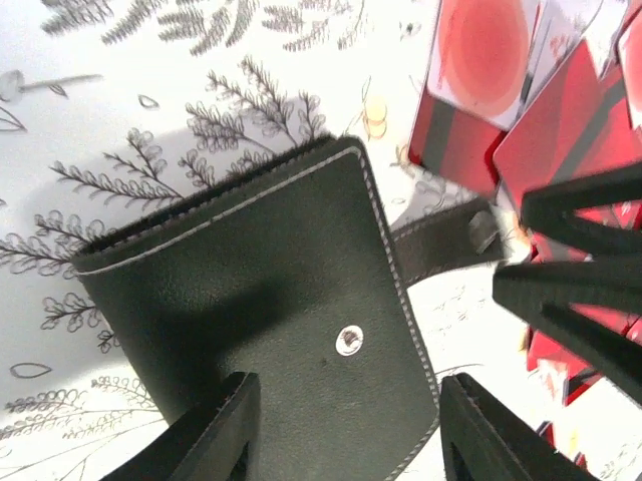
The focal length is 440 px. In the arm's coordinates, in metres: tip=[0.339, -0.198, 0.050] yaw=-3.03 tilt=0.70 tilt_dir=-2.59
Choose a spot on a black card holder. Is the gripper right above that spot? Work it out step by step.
Black card holder: pixel (247, 283)
Going straight down, the gripper lands at: (298, 360)
Offset right in the image: about -0.014 m
Offset up in the image: about 0.023 m
Image right, in the arm's axes = (cos(yaw), sin(yaw)) = (cos(-3.03), sin(-3.03)) = (-0.994, -0.111)
Image up, in the arm's axes = (-sin(yaw), cos(yaw)) = (0.111, -0.994)
Move = offset right * image right + offset up * image up = -0.014 * (-0.994, -0.111) + 0.023 * (0.111, -0.994) = (0.016, -0.021) m
New position = tip + move = (0.339, -0.198) + (0.016, -0.021) = (0.355, -0.219) m
Length of the move = sqrt(0.016^2 + (-0.021)^2) = 0.026 m
Lined up (within 0.02 m)? 0.026 >= 0.02, so no
